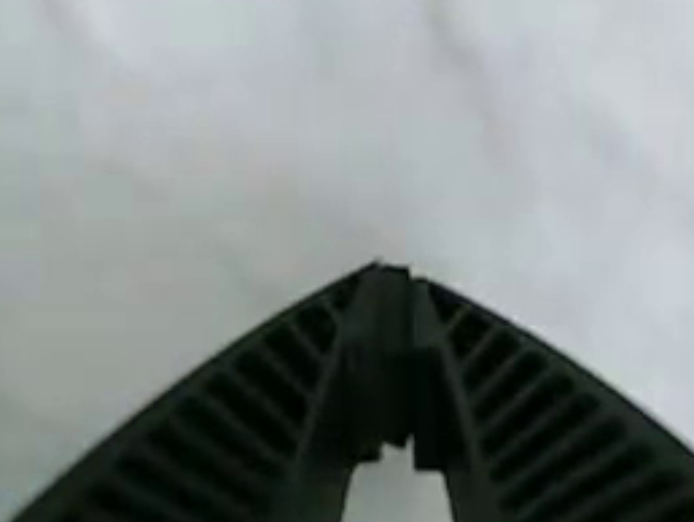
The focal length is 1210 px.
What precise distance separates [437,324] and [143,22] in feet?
0.14

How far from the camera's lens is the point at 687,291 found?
0.401ft

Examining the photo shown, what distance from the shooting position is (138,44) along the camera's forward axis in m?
0.12

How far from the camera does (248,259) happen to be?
0.422 feet

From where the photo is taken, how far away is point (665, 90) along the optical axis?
0.384ft

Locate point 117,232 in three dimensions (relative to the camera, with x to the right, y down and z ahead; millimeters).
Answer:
(-24, -3, 130)

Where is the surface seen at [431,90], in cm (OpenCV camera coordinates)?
(0.8, -1.7, 12.1)

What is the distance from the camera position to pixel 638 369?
125 mm

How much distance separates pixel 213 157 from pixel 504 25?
0.107 ft

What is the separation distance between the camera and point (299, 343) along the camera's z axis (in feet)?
0.37

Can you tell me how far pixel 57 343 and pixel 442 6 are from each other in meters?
0.05

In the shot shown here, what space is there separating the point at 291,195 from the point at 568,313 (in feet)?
0.10

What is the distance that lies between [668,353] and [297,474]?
1.77 inches

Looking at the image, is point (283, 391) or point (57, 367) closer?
point (283, 391)

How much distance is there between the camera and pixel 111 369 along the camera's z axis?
0.13 metres

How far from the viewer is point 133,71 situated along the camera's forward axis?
0.410ft

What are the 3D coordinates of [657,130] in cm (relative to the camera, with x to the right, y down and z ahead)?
(3.1, -1.3, 11.8)

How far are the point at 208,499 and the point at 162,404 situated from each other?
12 millimetres

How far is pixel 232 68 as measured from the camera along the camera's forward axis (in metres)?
0.12
